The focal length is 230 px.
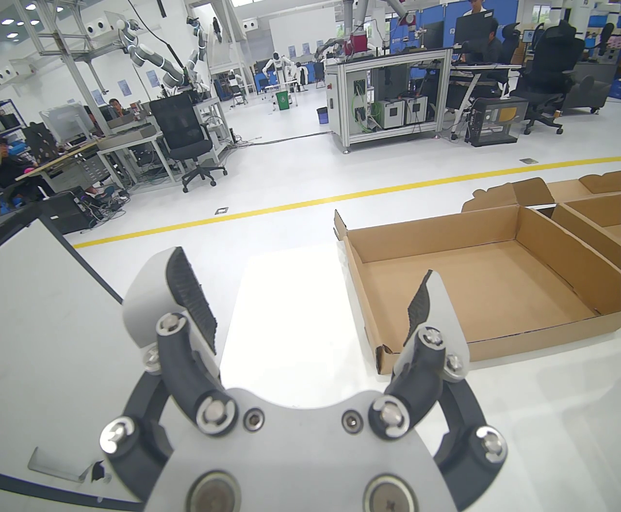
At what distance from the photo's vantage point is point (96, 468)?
1.280 feet

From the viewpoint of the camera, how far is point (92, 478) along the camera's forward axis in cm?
37.4

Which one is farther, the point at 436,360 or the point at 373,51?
the point at 373,51

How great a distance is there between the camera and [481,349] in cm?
24.1

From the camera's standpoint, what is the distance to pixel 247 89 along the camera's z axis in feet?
20.274

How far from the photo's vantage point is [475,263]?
386 millimetres

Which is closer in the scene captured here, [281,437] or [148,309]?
[281,437]

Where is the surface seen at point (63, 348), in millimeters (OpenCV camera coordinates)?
(-447, 170, 401)

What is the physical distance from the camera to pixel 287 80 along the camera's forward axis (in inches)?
232.27

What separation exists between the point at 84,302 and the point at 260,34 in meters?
7.332

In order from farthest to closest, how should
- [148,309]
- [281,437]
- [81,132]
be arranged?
[81,132], [148,309], [281,437]

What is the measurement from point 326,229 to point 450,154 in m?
1.759

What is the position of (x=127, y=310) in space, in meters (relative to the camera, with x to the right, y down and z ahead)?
(-0.063, 0.019, 0.081)

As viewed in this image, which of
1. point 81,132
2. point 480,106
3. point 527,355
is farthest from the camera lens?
point 81,132

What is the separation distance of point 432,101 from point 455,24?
80.8 centimetres

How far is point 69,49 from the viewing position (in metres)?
2.797

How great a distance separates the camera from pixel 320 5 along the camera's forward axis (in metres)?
4.537

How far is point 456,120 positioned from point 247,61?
18.639 ft

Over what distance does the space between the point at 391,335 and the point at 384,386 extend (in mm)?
68

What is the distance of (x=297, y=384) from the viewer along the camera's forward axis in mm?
292

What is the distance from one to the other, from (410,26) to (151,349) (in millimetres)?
3971

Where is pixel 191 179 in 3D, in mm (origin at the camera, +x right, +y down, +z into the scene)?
(-1492, -1065, 3074)

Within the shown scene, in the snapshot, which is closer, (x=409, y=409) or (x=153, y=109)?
(x=409, y=409)
